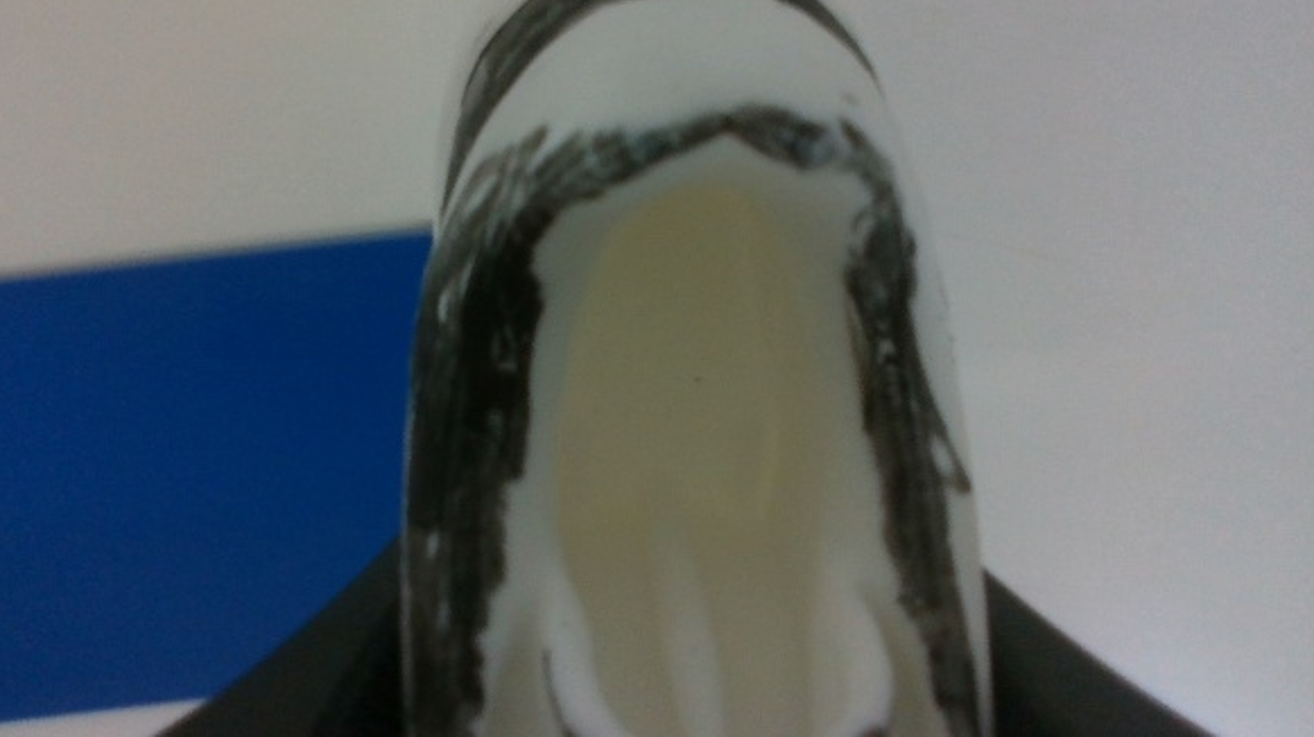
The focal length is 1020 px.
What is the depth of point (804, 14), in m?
0.209
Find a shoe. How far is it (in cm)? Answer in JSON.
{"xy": [693, 353], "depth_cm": 7.8}
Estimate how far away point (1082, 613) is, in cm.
22.9
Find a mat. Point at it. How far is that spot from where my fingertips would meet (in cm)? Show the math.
Where the fingertips would meet: pixel (658, 611), depth ~ 11.9 cm
Mat: pixel (136, 478), depth ~ 21.5 cm
Ahead = object depth - fingertip depth = 21.5 - 11.9 = 9.6 cm
Right of the fingertips ~ -10.4 cm
Down from the fingertips ~ -0.2 cm
Total distance = sqrt(ahead**2 + right**2 + down**2) = sqrt(9.6**2 + (-10.4)**2 + (-0.2)**2) = 14.2 cm
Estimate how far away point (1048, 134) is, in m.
0.214
